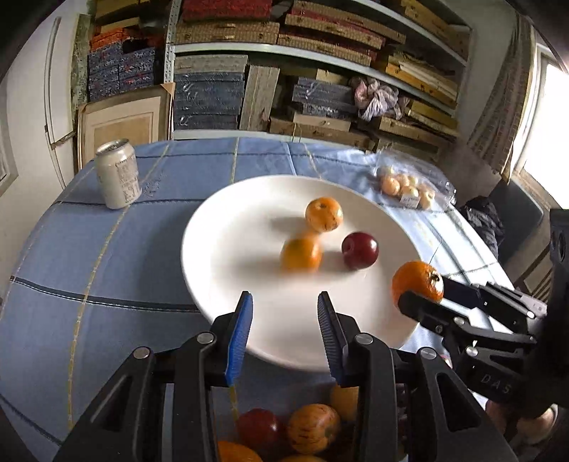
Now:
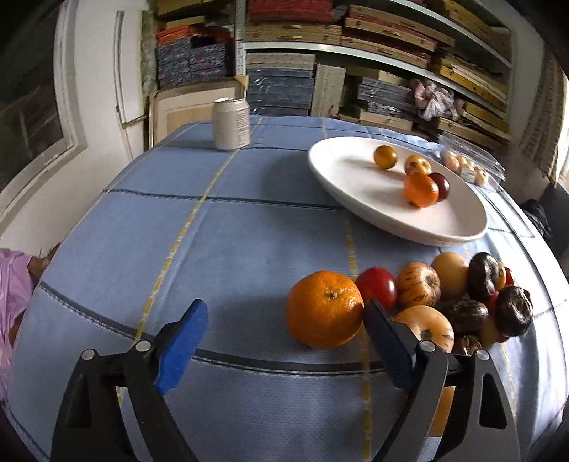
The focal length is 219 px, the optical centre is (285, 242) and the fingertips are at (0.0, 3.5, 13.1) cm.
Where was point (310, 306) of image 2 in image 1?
out of view
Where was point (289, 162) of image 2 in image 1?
[176, 225]
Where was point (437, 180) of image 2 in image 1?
[360, 242]
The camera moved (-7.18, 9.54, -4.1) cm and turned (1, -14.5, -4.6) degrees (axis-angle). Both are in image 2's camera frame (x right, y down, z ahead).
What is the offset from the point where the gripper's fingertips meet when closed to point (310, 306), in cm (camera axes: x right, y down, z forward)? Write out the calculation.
In image 1: out of view, so can't triangulate
Estimated depth ≈ 10.7 cm
Right of the camera ≈ 1.3 cm
Down from the camera ≈ 3.3 cm
From the fingertips = (right, down, depth) - fingertips = (1.3, 3.3, 10.7) - (0.0, 3.5, 13.1) = (1.3, -0.2, -2.4) cm
If I closed now, would that point be between the fingertips? yes
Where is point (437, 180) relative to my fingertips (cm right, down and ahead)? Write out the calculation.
In image 1: (360, 242)
Lens distortion: too large to triangulate
Estimated depth ≈ 22.8 cm
Right of the camera ≈ 20.0 cm
Down from the camera ≈ -8.2 cm
From the fingertips = (right, down, depth) - fingertips = (20.0, -8.2, 22.8) - (0.0, 3.5, 13.1) = (20.0, -11.7, 9.7) cm
If I closed now, would that point be between the fingertips? no
